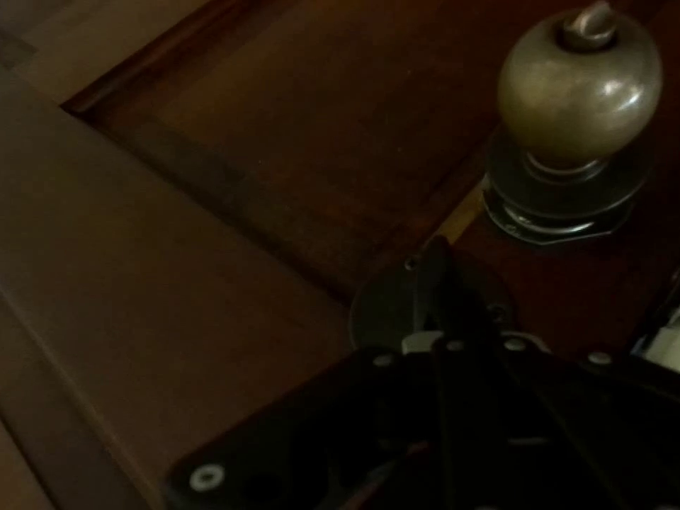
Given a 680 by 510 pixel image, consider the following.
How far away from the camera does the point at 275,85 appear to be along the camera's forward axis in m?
0.35

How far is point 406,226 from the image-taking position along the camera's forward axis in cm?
25.3

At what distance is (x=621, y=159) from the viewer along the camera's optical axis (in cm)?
19.4

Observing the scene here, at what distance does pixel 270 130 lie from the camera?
1.067 ft

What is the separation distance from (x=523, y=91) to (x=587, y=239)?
72mm

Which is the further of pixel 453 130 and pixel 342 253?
pixel 453 130

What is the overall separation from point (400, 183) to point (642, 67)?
0.13 metres

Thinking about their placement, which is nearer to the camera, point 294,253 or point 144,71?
point 294,253

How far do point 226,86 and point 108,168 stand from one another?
0.337 feet

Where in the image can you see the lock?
(382, 311)

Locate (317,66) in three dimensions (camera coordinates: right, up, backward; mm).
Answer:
(-15, 128, -355)

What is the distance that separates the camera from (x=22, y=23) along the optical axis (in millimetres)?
497

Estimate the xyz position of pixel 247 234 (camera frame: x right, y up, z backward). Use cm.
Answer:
(-4.8, 1.1, -27.6)

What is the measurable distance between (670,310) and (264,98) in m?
0.27

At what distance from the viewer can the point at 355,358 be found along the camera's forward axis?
12.1 centimetres

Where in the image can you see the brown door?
(191, 284)

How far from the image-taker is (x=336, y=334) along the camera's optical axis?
209mm

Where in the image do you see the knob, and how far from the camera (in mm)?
(578, 92), 161 mm

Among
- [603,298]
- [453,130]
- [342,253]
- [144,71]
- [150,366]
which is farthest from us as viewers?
[144,71]

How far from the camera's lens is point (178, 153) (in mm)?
334
